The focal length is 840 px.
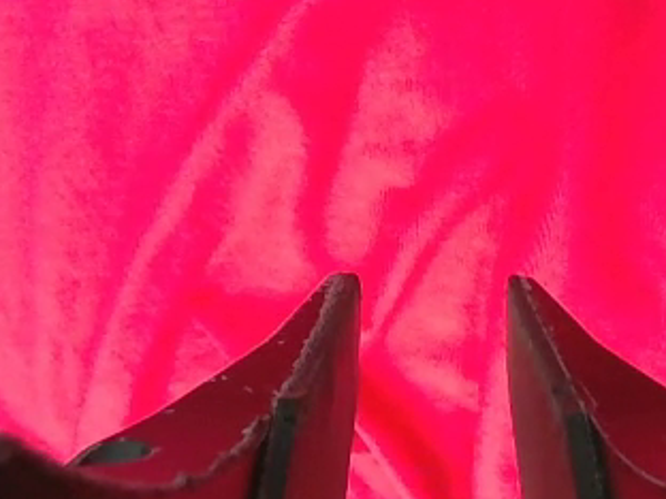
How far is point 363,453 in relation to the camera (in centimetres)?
27.9

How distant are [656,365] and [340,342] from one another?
13.1 centimetres

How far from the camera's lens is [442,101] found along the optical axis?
0.206m

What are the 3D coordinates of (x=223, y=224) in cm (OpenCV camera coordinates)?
(-3.2, -0.8, 25.6)

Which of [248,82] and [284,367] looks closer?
[284,367]

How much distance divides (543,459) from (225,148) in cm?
16.2

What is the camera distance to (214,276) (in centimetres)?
26.8

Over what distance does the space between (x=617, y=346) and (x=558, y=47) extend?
84mm

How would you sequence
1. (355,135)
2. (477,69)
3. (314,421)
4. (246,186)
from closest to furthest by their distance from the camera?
(314,421) → (477,69) → (355,135) → (246,186)

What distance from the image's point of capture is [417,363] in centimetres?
25.5

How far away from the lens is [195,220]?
0.850 feet

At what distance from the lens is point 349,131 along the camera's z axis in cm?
22.2

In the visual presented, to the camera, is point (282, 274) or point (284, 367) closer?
point (284, 367)

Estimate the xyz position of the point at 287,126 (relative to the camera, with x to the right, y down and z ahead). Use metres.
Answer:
(-0.012, -0.034, 0.229)

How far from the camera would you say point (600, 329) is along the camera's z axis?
220mm

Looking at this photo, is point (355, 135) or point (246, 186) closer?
point (355, 135)

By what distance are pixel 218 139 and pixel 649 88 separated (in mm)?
119

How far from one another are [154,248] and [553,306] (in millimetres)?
170

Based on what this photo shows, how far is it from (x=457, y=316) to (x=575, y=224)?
0.049 meters

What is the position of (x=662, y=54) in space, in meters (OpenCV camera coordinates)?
(0.073, -0.043, 0.177)

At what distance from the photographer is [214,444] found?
81 mm

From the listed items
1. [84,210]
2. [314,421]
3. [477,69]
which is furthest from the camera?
[84,210]

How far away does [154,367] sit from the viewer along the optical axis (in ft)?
0.975
